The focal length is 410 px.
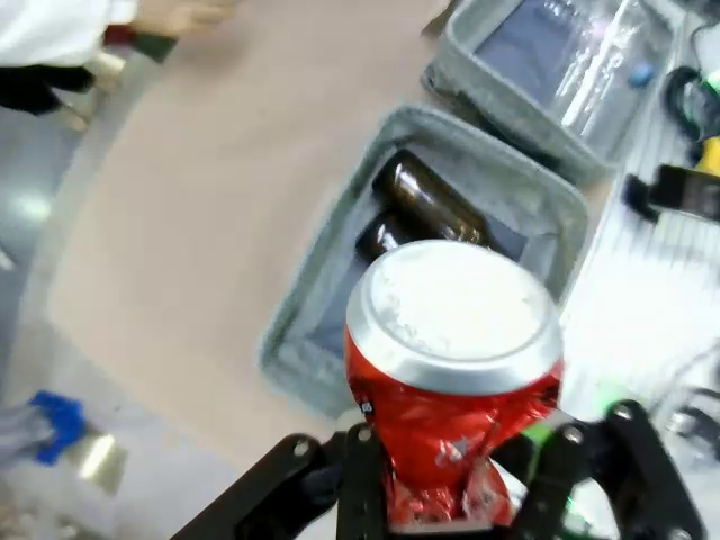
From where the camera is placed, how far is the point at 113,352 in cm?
43.8

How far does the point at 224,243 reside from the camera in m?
0.436

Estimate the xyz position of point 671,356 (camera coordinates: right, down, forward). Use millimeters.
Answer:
(523, 134, 535)

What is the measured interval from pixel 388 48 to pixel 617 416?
1.553 feet

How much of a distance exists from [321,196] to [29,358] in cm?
161.9

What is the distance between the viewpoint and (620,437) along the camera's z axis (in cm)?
8.6

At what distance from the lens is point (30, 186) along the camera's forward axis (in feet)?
4.234

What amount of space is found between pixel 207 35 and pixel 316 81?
7.03 inches

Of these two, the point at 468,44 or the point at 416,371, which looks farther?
the point at 468,44

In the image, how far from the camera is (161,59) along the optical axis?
455 mm

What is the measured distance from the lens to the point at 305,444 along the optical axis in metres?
0.101

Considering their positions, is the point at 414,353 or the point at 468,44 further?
the point at 468,44

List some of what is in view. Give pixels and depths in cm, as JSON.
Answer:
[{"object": "crushed red can", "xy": [451, 371], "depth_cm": 8.7}]

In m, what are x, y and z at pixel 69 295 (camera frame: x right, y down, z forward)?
(-0.383, 0.025, 0.443)

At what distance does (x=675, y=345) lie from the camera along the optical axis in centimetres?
53.6

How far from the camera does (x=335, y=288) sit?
40.9 centimetres

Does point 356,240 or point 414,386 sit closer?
point 414,386

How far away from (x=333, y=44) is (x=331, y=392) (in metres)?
0.401
